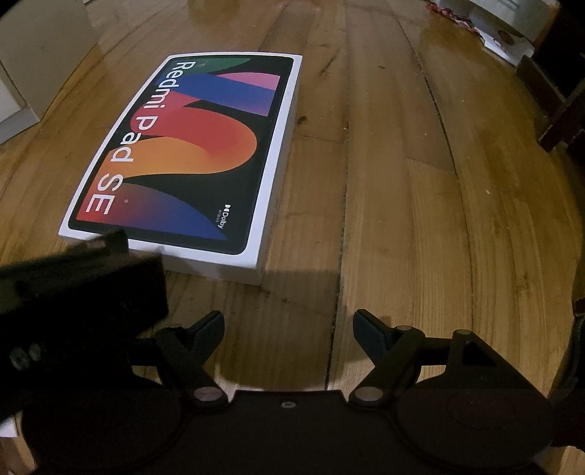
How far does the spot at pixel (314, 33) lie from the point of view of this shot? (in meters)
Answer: 0.389 m
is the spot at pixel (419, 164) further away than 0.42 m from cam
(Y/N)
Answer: N
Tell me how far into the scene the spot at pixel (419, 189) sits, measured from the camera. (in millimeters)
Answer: 262 mm
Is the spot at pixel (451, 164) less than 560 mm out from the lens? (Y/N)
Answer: Y
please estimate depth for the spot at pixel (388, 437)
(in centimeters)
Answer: 4.4 cm
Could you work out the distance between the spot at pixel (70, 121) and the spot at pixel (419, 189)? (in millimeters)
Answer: 465 mm
